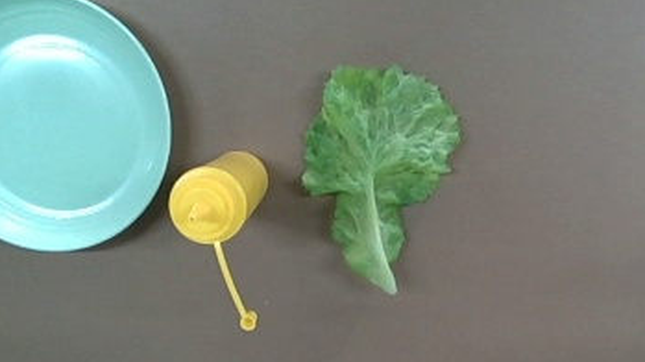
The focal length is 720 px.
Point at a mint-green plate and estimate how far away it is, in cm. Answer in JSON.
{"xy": [41, 95], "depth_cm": 55.7}
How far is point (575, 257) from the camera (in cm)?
58.1
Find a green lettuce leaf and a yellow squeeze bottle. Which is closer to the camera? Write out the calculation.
Green lettuce leaf: at (381, 137), depth ~ 54.8 cm
Yellow squeeze bottle: at (217, 196), depth ~ 42.4 cm
Comparison: 42.4 < 54.8
Closer: yellow squeeze bottle
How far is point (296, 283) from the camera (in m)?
0.593
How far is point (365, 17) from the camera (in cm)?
54.3
